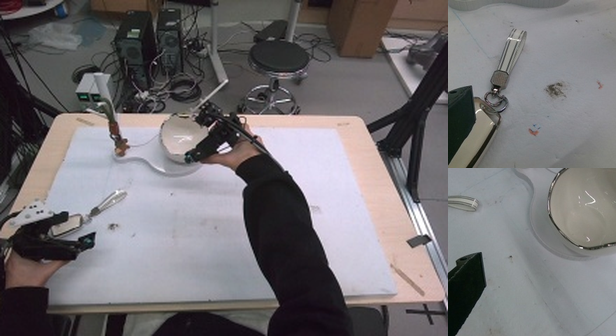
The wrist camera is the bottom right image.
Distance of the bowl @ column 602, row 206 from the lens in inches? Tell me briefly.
10 in or so.
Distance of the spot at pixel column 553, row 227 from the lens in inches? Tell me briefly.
8 in or so.
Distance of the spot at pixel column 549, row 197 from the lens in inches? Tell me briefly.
8 in or so.
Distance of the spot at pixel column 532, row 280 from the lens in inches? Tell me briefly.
10 in or so.
